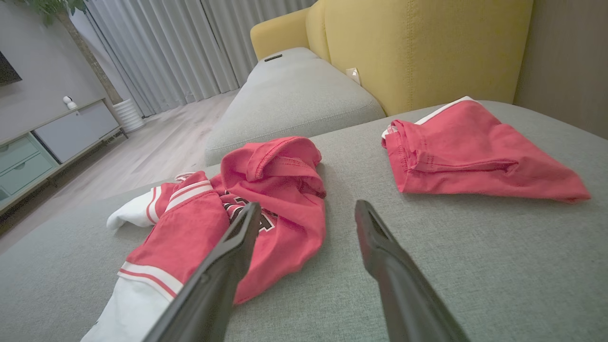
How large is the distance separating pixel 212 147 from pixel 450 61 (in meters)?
0.65

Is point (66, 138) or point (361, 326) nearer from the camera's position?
point (361, 326)

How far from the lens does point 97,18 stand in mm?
2937

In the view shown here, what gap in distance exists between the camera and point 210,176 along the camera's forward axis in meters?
0.42

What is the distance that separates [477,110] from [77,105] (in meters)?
3.71

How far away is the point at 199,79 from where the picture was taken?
344.7cm

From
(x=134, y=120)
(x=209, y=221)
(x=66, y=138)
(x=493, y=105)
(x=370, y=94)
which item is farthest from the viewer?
(x=134, y=120)

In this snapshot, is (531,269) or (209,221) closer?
(531,269)

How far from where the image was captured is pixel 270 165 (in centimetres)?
22.4

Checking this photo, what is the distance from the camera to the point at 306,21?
2329 millimetres

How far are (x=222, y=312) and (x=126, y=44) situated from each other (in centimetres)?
443.1

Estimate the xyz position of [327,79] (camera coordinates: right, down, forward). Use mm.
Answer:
(88, -422, 889)

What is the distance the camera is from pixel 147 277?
0.769 ft

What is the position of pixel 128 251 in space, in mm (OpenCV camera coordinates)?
(-227, 80, 297)

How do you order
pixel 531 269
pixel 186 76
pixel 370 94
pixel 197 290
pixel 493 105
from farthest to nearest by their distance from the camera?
1. pixel 186 76
2. pixel 370 94
3. pixel 493 105
4. pixel 531 269
5. pixel 197 290

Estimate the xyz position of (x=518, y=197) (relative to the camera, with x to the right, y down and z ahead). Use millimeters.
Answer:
(204, 8, 215)

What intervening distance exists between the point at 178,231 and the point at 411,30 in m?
0.59

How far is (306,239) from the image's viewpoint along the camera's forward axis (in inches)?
8.20

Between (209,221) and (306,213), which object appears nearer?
(306,213)

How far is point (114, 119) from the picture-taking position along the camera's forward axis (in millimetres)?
2599

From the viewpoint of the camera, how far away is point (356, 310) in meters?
0.18

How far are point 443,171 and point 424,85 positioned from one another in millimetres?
428

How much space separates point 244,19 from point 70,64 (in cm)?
216.2
